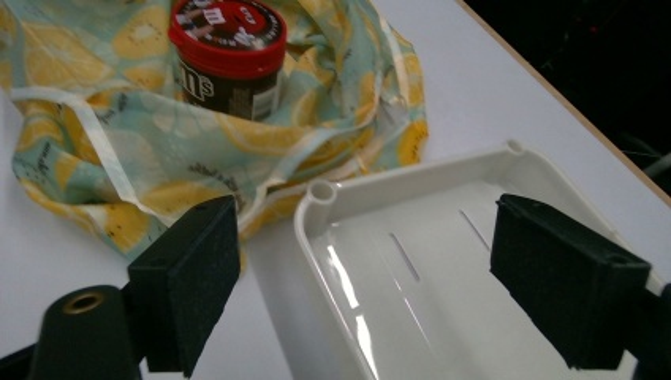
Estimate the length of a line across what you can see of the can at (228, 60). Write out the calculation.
True span ≈ 5.7 cm
Endpoints: (179, 60), (282, 60)
Span in the image = 282 - 179 = 103 px
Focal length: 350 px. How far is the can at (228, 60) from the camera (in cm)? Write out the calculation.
Distance from the camera = focal length · true span / span in the image = 350 · 5.7 / 103 = 19.4 cm
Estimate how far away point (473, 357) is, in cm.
19.5
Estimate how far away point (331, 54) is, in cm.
30.3
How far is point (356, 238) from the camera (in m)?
0.220
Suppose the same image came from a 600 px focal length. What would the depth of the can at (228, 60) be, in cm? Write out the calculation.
Distance from the camera = focal length · true span / span in the image = 600 · 5.7 / 103 = 33.2 cm
